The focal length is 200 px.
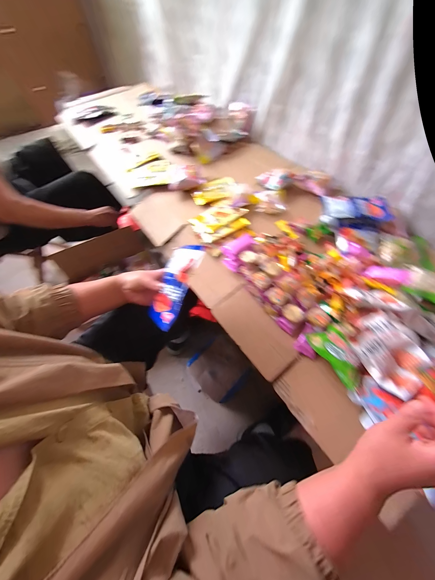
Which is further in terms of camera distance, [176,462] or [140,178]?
[140,178]

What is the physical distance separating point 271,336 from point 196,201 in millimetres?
509

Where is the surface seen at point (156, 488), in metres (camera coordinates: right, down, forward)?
(-0.078, 0.256, 0.257)

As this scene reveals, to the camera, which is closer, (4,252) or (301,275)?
(301,275)

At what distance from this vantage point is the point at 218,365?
29.44 inches

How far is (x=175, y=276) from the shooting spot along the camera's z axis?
0.394 m

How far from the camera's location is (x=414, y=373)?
39.9 cm

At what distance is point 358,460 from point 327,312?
290 mm

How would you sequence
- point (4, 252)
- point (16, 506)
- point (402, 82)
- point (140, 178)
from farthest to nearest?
point (4, 252)
point (140, 178)
point (402, 82)
point (16, 506)

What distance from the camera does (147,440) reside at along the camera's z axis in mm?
329

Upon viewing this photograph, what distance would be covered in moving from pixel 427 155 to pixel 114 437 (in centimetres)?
88.4

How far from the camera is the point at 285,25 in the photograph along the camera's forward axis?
60.0cm

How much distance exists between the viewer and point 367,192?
64.7 cm

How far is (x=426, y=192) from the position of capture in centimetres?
54.2

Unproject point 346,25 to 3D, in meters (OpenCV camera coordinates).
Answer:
(0.320, -0.654, 0.493)

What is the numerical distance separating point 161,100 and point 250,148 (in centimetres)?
66.4

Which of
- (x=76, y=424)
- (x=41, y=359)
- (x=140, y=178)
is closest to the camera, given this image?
(x=76, y=424)

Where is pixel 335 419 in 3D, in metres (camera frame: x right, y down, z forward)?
(0.235, 0.258, 0.397)

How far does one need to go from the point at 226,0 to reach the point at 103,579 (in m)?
1.384

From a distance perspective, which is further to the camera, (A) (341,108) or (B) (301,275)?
(A) (341,108)

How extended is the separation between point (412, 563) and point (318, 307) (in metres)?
1.102

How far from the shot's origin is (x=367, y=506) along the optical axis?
24.3 centimetres

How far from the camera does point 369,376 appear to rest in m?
0.415
